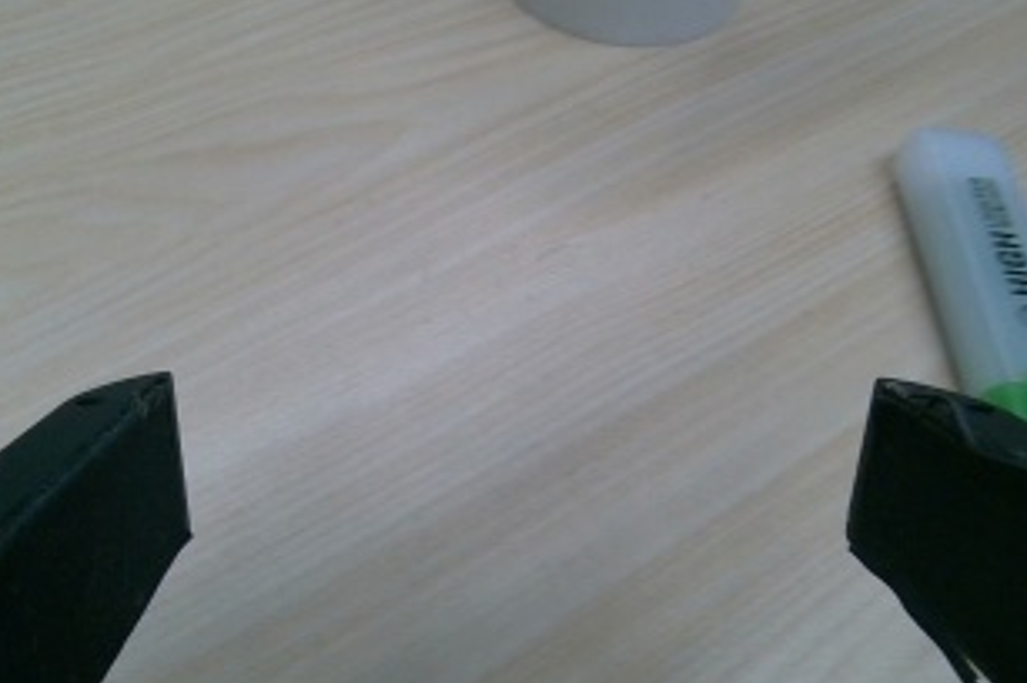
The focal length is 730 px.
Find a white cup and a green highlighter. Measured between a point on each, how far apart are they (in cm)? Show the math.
White cup: pixel (610, 5), depth ≈ 21.8 cm
Green highlighter: pixel (1001, 302), depth ≈ 16.1 cm
Offset across the image ≈ 12.1 cm
Depth offset = 21.8 - 16.1 = 5.7 cm
Total distance = sqrt(offset across the image^2 + depth offset^2) = sqrt(12.1^2 + 5.7^2) = 13.4 cm
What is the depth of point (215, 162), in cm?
19.4
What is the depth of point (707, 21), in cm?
22.8
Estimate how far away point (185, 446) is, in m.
0.150
